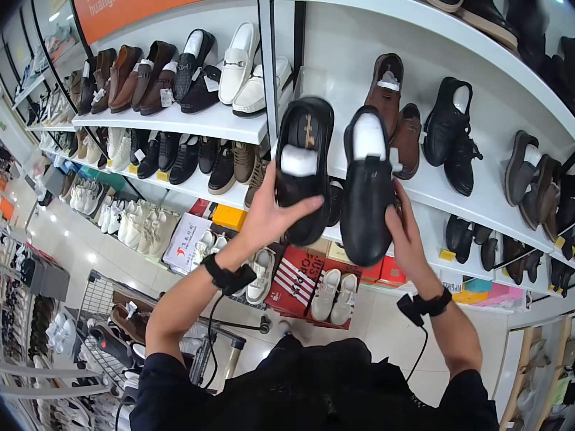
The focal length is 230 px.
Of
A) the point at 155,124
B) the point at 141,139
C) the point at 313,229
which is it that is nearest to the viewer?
the point at 313,229

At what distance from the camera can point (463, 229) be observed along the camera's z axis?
2.581 ft

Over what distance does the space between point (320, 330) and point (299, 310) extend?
0.499 metres

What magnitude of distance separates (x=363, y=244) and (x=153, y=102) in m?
0.690

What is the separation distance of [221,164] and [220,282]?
2.161ft

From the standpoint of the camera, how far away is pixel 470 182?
466mm

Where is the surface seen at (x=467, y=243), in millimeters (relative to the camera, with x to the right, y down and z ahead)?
(837, 130, 810)

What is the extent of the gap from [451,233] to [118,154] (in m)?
1.731

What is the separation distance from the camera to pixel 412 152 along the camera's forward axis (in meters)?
0.488

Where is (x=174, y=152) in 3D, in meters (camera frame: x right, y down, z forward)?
(-0.516, -0.289, 0.922)

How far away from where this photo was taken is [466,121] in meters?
0.409

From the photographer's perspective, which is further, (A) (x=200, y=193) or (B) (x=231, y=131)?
(A) (x=200, y=193)

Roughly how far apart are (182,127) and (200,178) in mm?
383

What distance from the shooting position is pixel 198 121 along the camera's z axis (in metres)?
0.565

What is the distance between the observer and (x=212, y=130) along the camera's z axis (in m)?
0.555

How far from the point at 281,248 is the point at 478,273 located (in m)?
1.036

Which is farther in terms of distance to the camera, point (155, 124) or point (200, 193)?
point (200, 193)

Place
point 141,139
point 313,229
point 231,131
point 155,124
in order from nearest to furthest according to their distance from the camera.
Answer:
point 313,229, point 231,131, point 155,124, point 141,139

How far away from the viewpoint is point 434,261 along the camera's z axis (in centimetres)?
88.4

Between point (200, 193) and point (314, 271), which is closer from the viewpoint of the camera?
point (200, 193)

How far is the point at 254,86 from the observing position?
1.686 feet

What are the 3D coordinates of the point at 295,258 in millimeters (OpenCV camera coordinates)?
(40, 216, 1145)

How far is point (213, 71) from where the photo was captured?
0.538 metres
